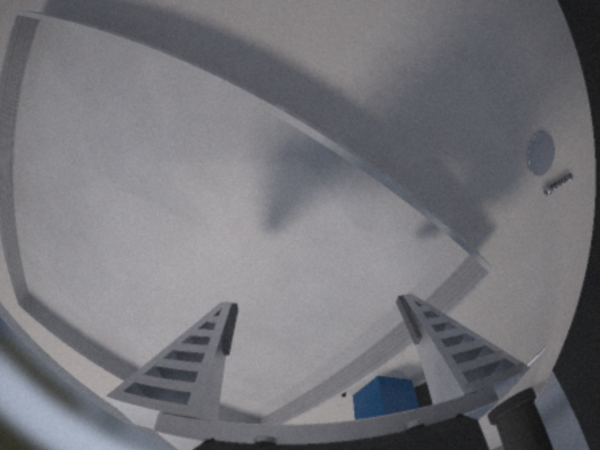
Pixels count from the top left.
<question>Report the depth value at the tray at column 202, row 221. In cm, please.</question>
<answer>about 11.8 centimetres</answer>
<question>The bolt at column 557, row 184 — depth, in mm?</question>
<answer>about 100 millimetres</answer>
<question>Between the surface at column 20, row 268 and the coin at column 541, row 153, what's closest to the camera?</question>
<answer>the coin at column 541, row 153</answer>
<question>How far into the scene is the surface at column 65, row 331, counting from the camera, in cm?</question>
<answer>about 16.5 centimetres</answer>
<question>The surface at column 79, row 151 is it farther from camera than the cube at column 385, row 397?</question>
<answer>no</answer>
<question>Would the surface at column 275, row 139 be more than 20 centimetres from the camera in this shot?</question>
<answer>no</answer>
